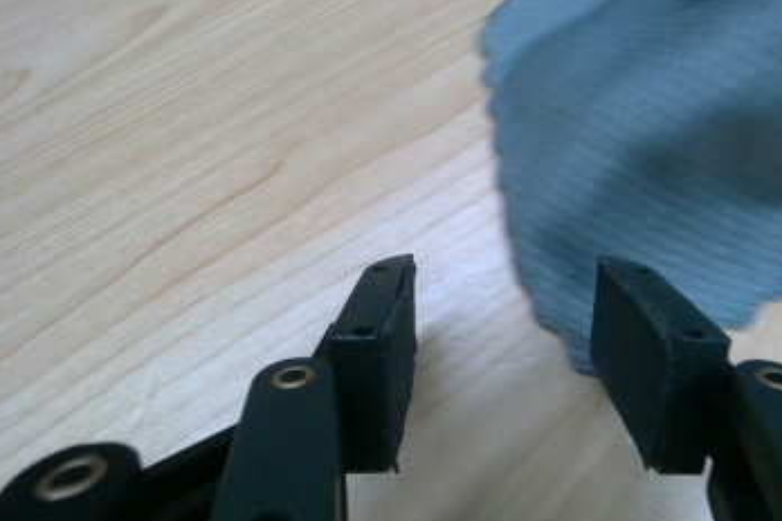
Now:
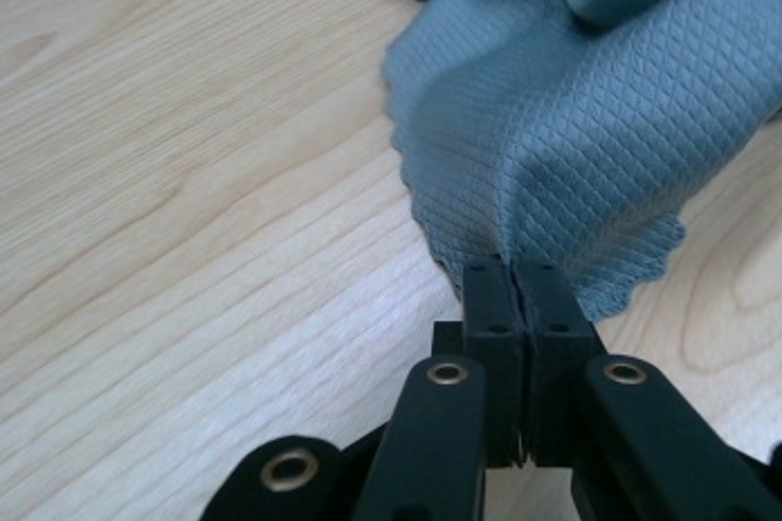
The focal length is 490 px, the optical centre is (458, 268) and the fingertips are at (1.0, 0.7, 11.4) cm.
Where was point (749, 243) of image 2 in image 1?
out of view
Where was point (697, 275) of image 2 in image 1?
out of view
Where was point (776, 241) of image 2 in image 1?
out of view
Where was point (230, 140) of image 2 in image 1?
[331, 117]
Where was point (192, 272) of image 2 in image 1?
[293, 248]
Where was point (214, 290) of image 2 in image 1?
[314, 267]
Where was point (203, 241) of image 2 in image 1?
[304, 218]
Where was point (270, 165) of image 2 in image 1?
[370, 145]
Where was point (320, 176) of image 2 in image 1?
[418, 160]
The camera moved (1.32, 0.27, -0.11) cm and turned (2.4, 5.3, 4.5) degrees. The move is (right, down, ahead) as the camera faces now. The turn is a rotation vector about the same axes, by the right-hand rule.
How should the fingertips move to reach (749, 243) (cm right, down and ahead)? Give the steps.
In image 1: out of view, so can't triangulate
Depth ≈ 12.6 cm
Right of the camera = (x − centre x) × depth ÷ focal length = (749 − 458) × 12.6 ÷ 490 = 7.5 cm
Down from the camera = (y − centre y) × depth ÷ focal length = (243 − 268) × 12.6 ÷ 490 = -0.6 cm
From the fingertips = (right, down, depth) − fingertips = (7.5, -0.6, 12.6) − (1.0, 0.7, 11.4) = (6.5, -1.3, 1.2) cm
Between the fingers? no
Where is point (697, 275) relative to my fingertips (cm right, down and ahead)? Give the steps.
In image 1: out of view, so can't triangulate
Depth ≈ 12.2 cm
Right of the camera = (x − centre x) × depth ÷ focal length = (697 − 458) × 12.2 ÷ 490 = 6.0 cm
Down from the camera = (y − centre y) × depth ÷ focal length = (275 − 268) × 12.2 ÷ 490 = 0.2 cm
From the fingertips = (right, down, depth) − fingertips = (6.0, 0.2, 12.2) − (1.0, 0.7, 11.4) = (5.0, -0.5, 0.8) cm
Between the fingers? no
